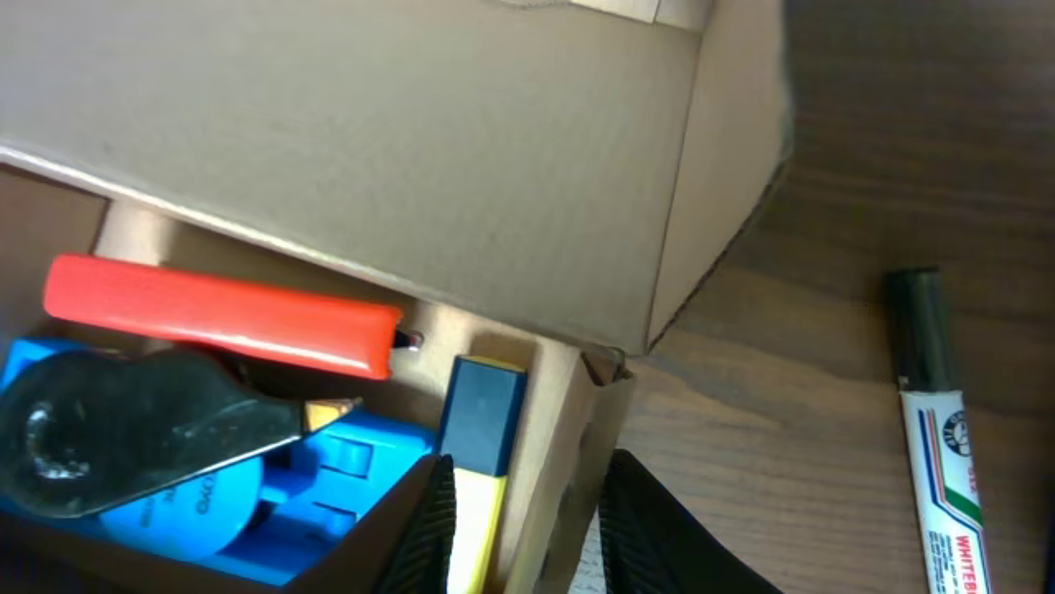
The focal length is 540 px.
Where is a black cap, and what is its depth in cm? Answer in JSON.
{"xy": [917, 306], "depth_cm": 16.4}
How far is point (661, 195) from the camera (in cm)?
11.4
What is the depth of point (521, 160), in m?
0.116
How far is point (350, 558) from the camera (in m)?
0.060
